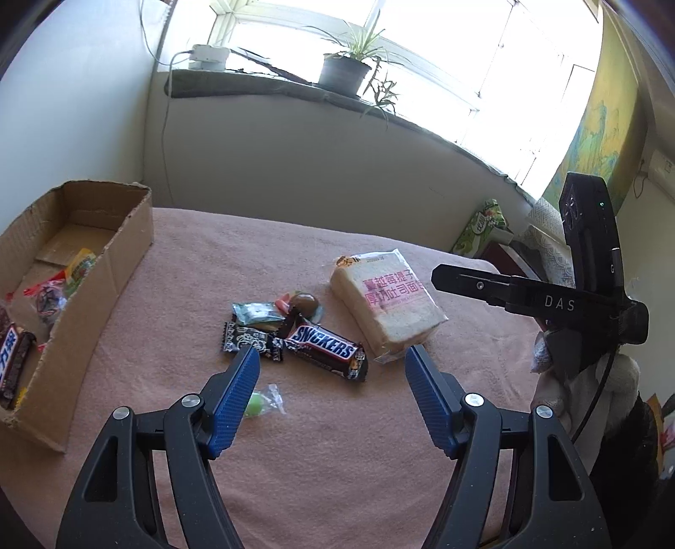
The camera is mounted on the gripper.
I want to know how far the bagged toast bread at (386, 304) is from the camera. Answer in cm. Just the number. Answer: 24.4
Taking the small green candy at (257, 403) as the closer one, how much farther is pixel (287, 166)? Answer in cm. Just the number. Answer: 50.1
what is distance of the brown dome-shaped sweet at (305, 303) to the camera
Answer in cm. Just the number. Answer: 23.8
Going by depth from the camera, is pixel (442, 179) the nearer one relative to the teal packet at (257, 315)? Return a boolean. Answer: false
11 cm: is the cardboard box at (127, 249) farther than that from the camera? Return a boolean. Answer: true
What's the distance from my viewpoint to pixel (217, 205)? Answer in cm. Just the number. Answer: 67.4
